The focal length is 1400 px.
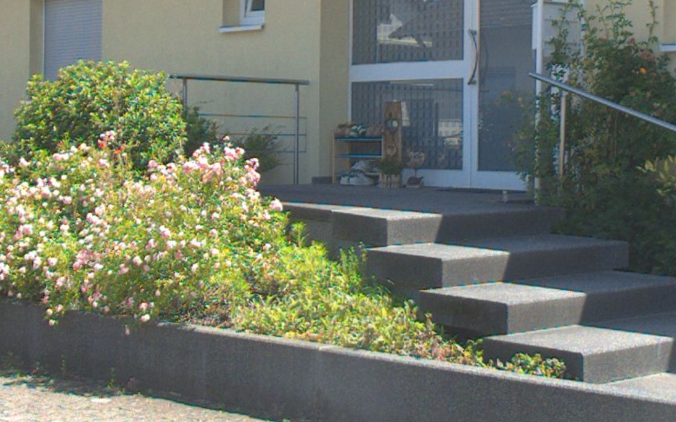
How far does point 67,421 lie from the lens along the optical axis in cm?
715

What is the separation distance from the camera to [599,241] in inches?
341

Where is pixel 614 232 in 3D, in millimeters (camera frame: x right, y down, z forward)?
(1784, 132, 9061)

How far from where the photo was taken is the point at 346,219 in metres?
8.86

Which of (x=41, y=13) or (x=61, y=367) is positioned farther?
(x=41, y=13)

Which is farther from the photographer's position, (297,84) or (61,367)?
(297,84)

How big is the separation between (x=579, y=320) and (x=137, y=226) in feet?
9.85

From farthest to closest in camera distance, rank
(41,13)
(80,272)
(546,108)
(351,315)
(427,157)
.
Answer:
1. (41,13)
2. (427,157)
3. (546,108)
4. (80,272)
5. (351,315)

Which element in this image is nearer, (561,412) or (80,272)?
(561,412)

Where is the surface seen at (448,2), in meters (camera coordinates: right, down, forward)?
(0.98, -1.77, 12.34)

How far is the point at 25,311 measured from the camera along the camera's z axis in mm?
9069

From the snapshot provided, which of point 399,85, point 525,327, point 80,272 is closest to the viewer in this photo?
point 525,327

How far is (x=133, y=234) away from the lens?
335 inches

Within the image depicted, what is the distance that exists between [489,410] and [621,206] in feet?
9.75

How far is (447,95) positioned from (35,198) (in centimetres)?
452

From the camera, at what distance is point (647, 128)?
9498 millimetres

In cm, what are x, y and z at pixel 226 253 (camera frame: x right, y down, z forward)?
(-65, 23, 815)

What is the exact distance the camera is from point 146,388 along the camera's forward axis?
26.2 feet

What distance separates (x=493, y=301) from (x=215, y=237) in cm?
175

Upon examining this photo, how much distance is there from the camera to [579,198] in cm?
972

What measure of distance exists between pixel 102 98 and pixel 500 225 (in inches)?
137

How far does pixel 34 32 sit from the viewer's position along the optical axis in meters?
16.9

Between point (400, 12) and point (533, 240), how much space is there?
4.76 meters
